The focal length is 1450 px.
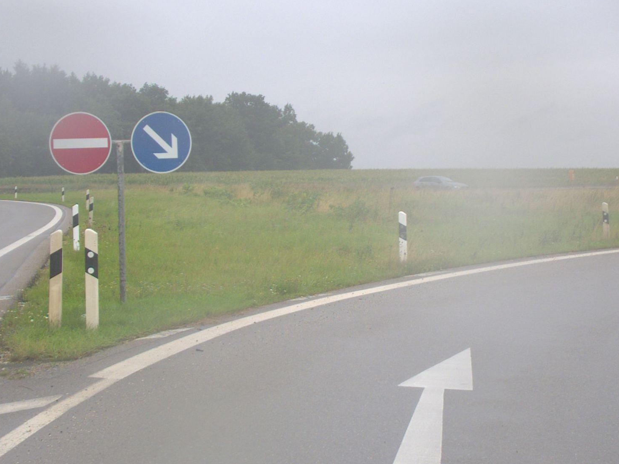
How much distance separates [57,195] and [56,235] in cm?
47

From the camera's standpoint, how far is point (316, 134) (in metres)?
17.5

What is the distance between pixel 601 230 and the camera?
36697 millimetres

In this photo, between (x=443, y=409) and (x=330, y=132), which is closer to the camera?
(x=443, y=409)

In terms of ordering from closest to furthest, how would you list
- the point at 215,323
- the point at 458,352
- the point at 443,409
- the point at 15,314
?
the point at 443,409
the point at 458,352
the point at 215,323
the point at 15,314

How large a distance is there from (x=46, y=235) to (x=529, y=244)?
17827 millimetres

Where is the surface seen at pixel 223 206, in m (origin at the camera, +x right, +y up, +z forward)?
(-1.04, 0.31, 17.59)

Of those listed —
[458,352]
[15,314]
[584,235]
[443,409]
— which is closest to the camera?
[443,409]

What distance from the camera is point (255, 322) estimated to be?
15.7m

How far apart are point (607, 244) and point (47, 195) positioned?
16745mm

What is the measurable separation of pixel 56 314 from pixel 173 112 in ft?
9.18

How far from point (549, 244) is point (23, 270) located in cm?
1636

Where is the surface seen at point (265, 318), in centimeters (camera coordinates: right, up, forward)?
(-50, -96, 1625)

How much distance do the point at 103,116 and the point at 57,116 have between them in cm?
54

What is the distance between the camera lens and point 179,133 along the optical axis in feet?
57.9

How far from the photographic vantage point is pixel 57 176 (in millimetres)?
17310

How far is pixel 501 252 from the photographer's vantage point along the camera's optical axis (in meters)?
28.1

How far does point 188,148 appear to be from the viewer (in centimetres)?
1767

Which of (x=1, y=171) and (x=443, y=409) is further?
(x=1, y=171)

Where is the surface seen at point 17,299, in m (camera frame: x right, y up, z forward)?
(-3.48, -0.80, 17.25)

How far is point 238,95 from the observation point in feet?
57.5

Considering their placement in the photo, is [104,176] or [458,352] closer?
[458,352]

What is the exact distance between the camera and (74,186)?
17596 millimetres
